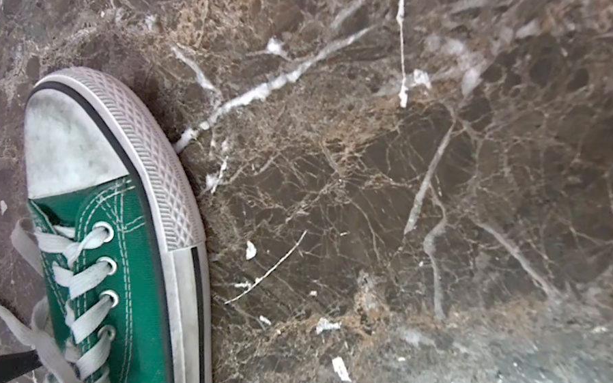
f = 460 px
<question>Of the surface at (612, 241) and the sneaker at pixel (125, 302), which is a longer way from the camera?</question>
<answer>The sneaker at pixel (125, 302).</answer>
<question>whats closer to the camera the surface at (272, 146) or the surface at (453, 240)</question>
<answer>The surface at (453, 240).</answer>
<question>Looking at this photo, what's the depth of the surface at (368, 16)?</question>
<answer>7.1 inches.</answer>
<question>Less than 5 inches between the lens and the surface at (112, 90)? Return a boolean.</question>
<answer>False</answer>
